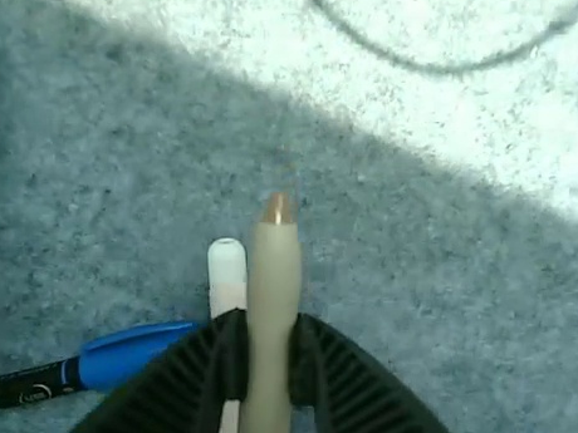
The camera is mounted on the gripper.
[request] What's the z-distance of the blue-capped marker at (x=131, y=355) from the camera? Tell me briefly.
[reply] About 17.3cm from the camera.
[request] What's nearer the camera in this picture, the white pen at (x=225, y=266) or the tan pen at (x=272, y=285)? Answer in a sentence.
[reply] It's the tan pen.
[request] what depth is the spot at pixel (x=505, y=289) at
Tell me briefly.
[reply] Estimated at 17.7cm.
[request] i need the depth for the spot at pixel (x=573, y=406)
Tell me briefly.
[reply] About 18.7cm from the camera.
